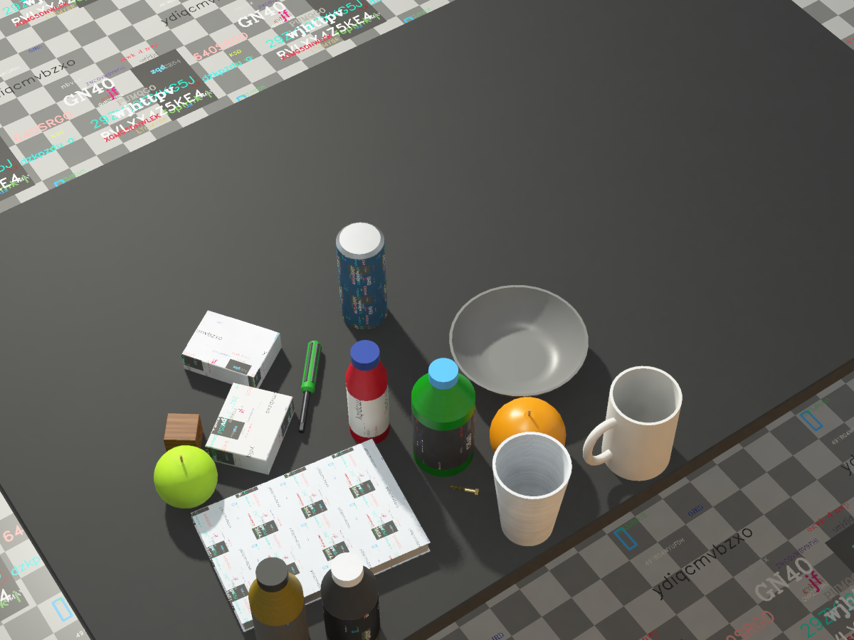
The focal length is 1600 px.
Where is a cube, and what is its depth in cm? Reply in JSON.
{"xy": [183, 430], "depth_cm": 171.3}
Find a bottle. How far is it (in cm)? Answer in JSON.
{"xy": [367, 394], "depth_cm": 166.5}
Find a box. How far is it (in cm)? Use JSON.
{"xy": [250, 428], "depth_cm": 172.2}
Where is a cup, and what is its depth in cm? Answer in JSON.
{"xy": [530, 476], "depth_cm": 166.1}
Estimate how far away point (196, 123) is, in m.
2.040
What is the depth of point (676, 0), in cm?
217.6
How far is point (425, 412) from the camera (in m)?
1.635
